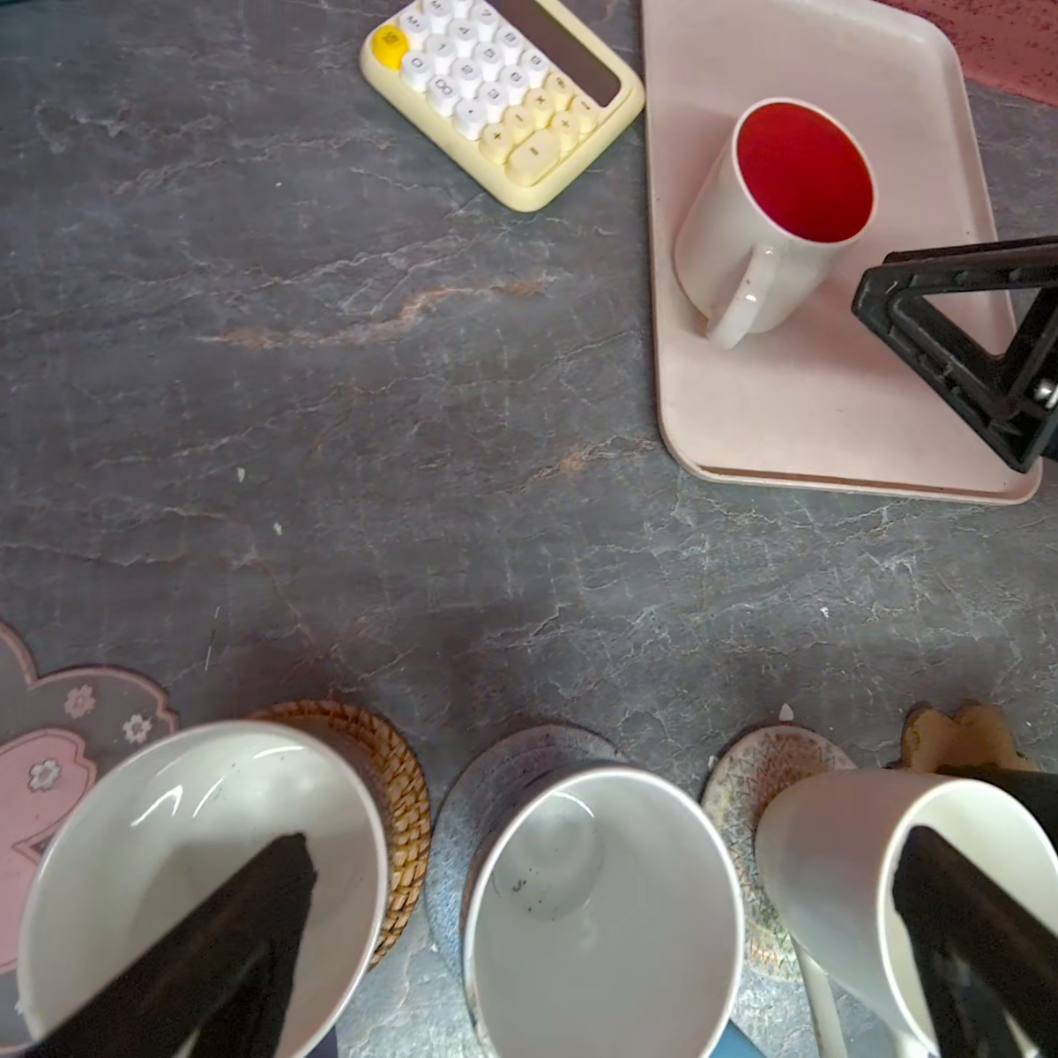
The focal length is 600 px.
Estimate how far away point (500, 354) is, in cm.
32.4
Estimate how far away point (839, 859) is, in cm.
21.9
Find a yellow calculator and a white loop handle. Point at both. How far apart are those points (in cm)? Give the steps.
Yellow calculator: at (507, 82), depth ≈ 34.0 cm
White loop handle: at (730, 324), depth ≈ 32.5 cm
Gap across the image ≈ 18.2 cm
Depth gap = 34.0 - 32.5 = 1.5 cm
Distance = sqrt(gap across the image^2 + depth gap^2) = sqrt(18.2^2 + 1.5^2) = 18.3 cm
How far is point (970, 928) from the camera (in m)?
0.08
